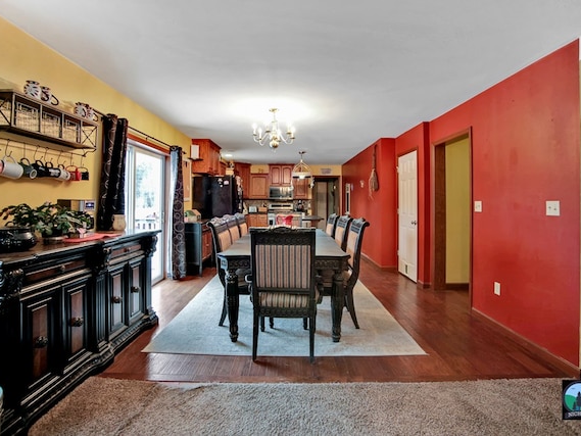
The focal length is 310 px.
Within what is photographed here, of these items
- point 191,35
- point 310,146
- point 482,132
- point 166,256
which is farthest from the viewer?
point 310,146

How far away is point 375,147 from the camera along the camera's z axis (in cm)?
584

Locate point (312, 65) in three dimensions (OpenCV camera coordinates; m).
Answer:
(0.19, -1.29, 2.60)

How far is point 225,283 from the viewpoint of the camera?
2692 mm

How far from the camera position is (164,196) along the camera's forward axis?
15.6ft

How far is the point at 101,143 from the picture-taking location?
302 cm

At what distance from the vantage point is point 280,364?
2.26m

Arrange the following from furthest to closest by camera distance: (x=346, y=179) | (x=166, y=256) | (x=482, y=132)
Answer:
(x=346, y=179) > (x=166, y=256) > (x=482, y=132)

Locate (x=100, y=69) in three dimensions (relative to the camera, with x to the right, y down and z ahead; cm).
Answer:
(-168, -131, 268)

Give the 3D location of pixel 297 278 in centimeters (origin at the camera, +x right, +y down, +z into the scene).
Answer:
(5, 45, 227)

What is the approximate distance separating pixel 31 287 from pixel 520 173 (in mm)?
3592

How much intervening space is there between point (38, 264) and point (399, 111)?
391 centimetres

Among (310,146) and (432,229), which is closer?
(432,229)

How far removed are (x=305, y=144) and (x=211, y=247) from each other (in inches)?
107

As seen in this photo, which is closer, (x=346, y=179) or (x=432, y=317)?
(x=432, y=317)

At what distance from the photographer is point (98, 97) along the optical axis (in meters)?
2.92

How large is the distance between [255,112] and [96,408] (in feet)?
10.9

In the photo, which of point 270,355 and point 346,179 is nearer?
point 270,355

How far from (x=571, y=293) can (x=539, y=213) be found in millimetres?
628

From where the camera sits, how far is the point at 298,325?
3.00 m

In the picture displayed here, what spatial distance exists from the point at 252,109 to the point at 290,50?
151 centimetres

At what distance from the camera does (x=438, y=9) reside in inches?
72.5

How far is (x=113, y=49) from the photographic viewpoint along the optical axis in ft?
7.60
